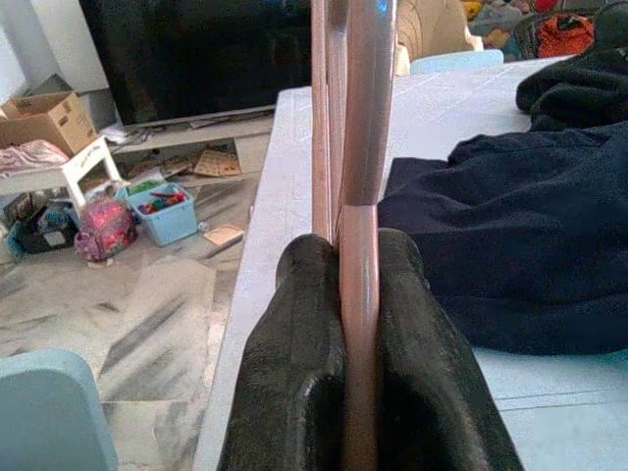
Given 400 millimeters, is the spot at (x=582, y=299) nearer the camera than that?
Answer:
yes
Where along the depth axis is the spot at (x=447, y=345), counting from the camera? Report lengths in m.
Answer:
about 0.060 meters
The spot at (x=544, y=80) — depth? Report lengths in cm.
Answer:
about 42.7 centimeters
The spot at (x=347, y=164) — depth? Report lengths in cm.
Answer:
about 7.1 centimeters
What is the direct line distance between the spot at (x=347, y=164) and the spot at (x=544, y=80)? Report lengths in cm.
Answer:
about 45.4 centimeters
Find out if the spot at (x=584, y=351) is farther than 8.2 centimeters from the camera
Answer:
yes
